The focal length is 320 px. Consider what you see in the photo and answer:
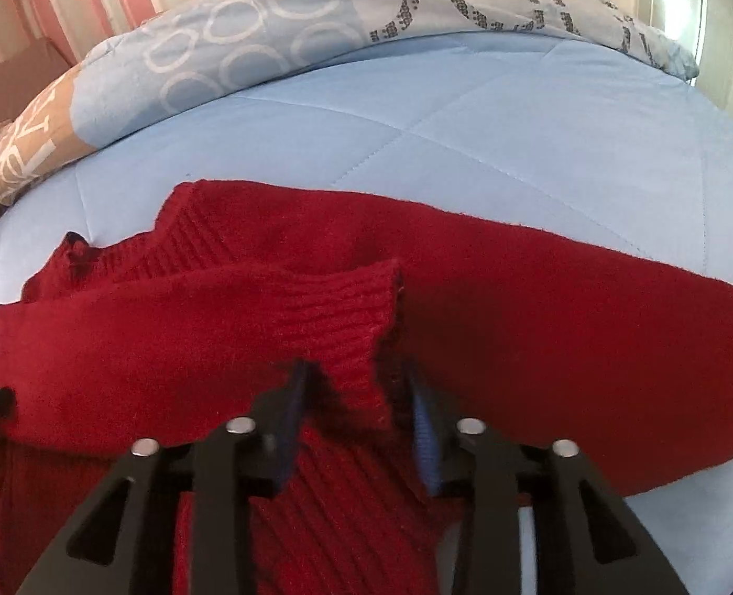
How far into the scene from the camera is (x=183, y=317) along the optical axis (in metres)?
0.162

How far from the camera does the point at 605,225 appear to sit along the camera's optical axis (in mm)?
157

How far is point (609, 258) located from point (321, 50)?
389 mm

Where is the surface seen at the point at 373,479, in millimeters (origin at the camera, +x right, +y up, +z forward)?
(4, -75, 119)

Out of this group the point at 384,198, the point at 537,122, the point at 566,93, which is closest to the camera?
the point at 384,198

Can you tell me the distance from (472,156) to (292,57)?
0.960ft

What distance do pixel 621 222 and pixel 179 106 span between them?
52.2cm

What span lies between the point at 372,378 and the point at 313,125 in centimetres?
22.8

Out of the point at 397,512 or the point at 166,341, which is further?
the point at 166,341

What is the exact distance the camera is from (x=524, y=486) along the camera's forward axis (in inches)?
2.55

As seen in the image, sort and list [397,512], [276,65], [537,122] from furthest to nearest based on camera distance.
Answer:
[276,65] > [537,122] > [397,512]

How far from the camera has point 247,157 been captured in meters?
0.245

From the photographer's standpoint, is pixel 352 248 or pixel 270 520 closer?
pixel 270 520

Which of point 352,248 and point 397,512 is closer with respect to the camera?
point 397,512

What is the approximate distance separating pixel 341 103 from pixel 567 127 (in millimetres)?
211

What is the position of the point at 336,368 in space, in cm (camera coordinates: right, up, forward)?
(-1.3, -3.0, 13.6)

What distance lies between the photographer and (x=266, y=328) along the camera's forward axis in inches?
6.00

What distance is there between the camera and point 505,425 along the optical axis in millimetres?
122

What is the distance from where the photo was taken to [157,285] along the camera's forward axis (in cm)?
17.6

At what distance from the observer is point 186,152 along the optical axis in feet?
0.907

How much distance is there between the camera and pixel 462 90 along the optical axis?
257 millimetres

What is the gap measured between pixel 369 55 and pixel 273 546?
47.6 cm

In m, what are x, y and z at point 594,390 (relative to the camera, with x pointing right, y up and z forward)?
(0.108, -0.045, 0.121)
